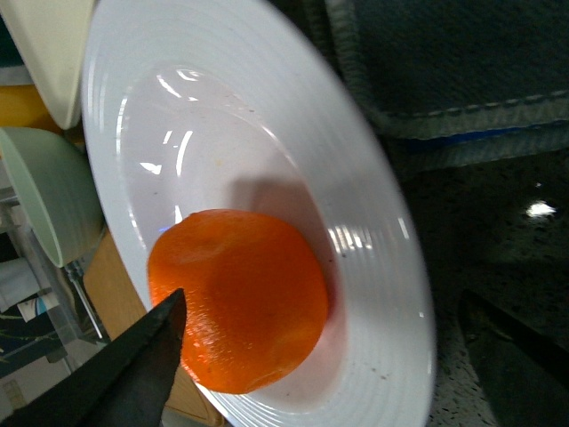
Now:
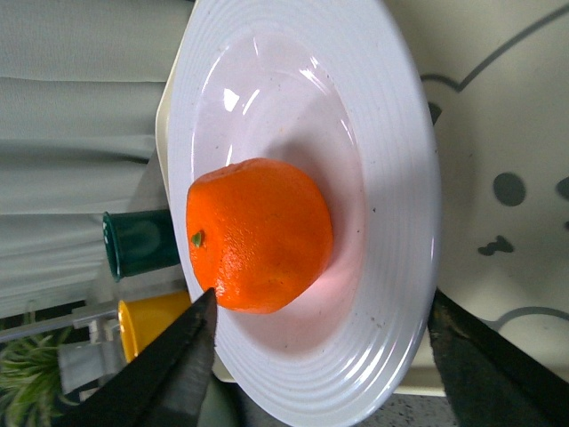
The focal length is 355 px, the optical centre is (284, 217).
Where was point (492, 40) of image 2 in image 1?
out of view
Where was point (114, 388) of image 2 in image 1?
on the gripper
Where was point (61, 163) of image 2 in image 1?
out of view
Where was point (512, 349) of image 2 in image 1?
on the gripper
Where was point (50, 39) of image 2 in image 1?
out of view
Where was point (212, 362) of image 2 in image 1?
on the gripper
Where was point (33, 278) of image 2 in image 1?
out of view
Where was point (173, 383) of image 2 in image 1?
on the gripper
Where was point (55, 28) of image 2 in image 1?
out of view
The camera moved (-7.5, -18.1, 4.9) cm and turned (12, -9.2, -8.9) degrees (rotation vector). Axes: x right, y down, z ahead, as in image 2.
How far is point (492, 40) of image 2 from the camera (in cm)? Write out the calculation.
In image 1: out of view, so can't triangulate
Depth by eye ≈ 10.4 cm
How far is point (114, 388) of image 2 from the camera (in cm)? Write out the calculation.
In image 1: it moves with the camera, so can't triangulate
Depth by eye ≈ 6.3 cm
